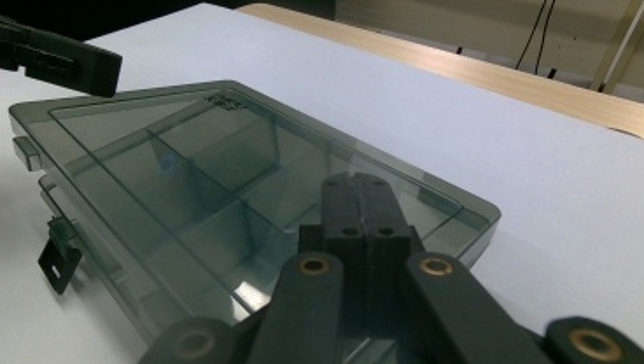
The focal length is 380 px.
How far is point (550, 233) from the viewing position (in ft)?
0.70

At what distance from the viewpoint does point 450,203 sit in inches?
6.94

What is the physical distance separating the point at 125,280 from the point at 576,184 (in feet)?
0.85

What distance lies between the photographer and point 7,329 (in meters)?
0.18

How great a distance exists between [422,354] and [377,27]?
1704 millimetres

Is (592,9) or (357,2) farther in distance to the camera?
(357,2)

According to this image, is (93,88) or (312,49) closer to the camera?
(93,88)

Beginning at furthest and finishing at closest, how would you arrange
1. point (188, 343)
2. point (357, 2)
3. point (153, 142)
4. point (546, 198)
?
point (357, 2) → point (546, 198) → point (153, 142) → point (188, 343)

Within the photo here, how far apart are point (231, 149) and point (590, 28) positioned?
1.38 meters

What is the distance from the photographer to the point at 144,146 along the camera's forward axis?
20.1 centimetres

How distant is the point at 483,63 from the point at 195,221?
0.38 meters

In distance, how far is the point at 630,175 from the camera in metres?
0.25

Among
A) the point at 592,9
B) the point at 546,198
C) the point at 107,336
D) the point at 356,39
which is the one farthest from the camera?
the point at 592,9

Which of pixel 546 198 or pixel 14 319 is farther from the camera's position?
pixel 546 198

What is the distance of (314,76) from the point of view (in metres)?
0.37

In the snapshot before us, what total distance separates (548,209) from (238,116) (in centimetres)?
19.9

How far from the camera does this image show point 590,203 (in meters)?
0.23

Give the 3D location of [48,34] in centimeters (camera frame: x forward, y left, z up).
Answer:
(18.0, 13.1, 7.1)

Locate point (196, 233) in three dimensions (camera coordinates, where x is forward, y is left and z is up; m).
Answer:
(0.166, 0.055, -0.023)

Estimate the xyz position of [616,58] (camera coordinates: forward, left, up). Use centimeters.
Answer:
(117.2, -91.2, 38.2)

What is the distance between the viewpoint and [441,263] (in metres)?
0.07

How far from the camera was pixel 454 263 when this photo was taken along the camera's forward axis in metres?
0.07

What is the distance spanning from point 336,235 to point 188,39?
0.45 meters
